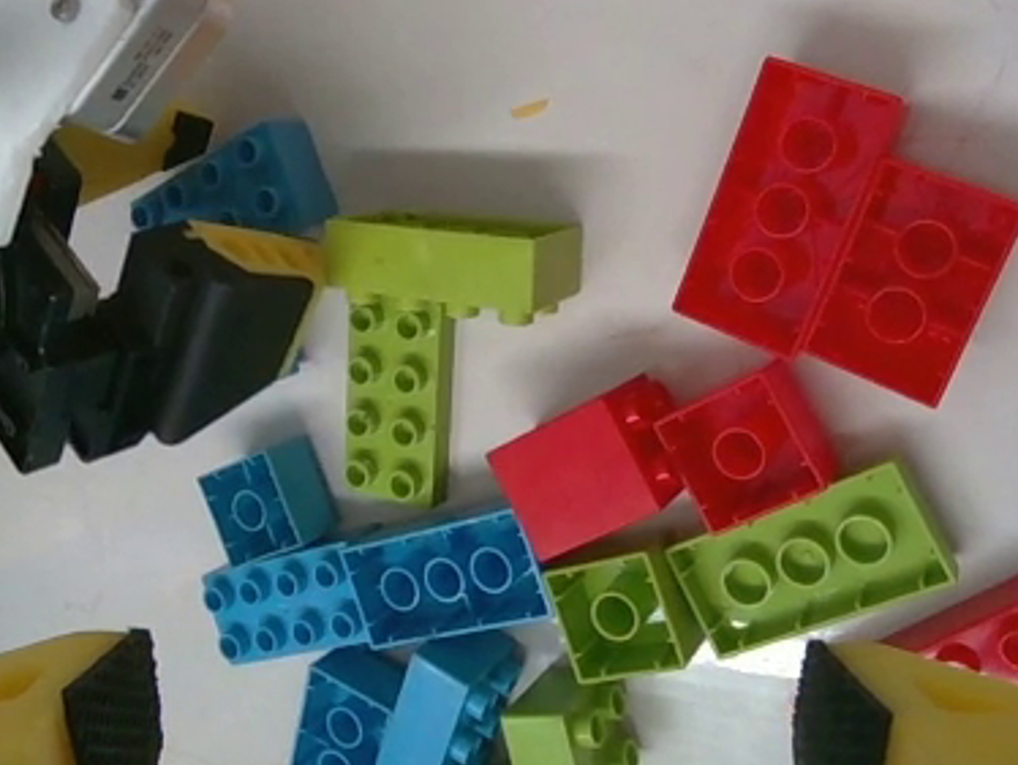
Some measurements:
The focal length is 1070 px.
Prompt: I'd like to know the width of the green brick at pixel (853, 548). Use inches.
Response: around 1.2 inches

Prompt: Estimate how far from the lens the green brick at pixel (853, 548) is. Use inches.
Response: around 10.2 inches

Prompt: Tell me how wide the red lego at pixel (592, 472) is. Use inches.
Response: around 1.7 inches

